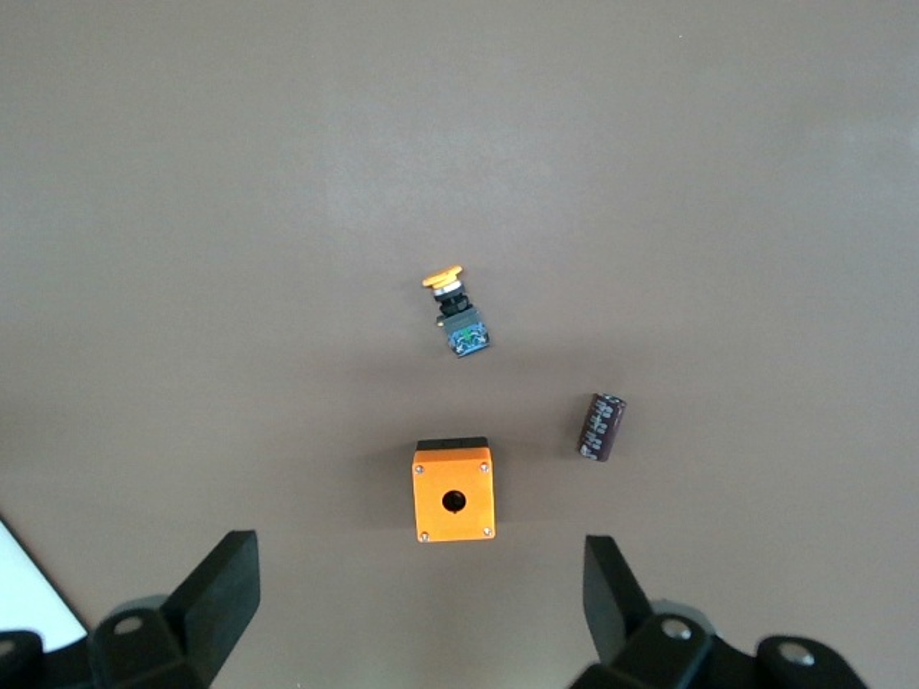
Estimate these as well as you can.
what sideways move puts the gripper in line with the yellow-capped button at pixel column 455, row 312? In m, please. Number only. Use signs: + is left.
-0.008
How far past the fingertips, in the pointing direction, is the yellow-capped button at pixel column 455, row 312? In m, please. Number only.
0.360
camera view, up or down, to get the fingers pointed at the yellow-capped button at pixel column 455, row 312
up
